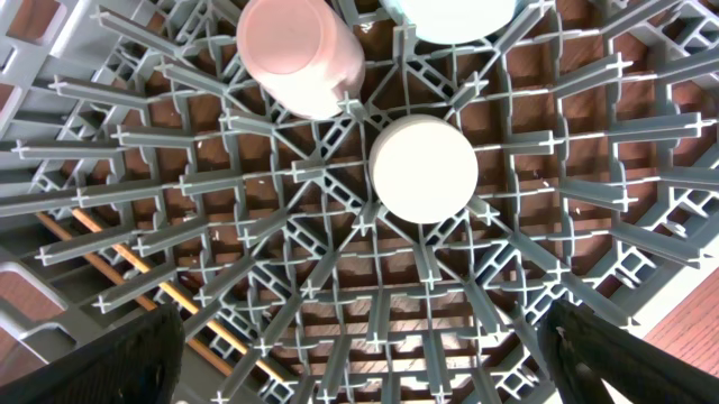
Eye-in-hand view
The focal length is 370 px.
(1) What direction, left or right, puts the gripper in line with the pink cup seen at column 298, row 45? Answer in JSON.
Solution: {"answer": "left"}
(2) on the wrist cam picture how far up or down is the pink cup seen at column 298, row 45 from where the fingers aim
Report lengths in centimeters. Answer in JSON. Count down as positive.
Solution: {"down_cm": -7}
(3) Along the line the hand is pointing, how far ahead of the fingertips does the pink cup seen at column 298, row 45 lie, in centimeters? Answer in JSON.
Solution: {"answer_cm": 14}
